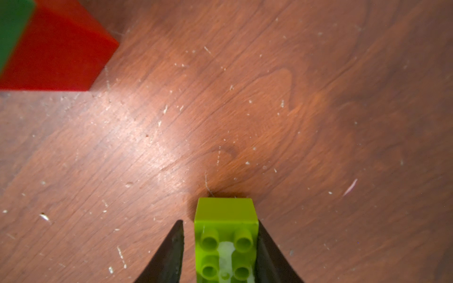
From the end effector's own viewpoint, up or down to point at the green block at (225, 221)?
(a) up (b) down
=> (a) up
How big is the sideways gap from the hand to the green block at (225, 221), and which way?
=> 3 mm to the right
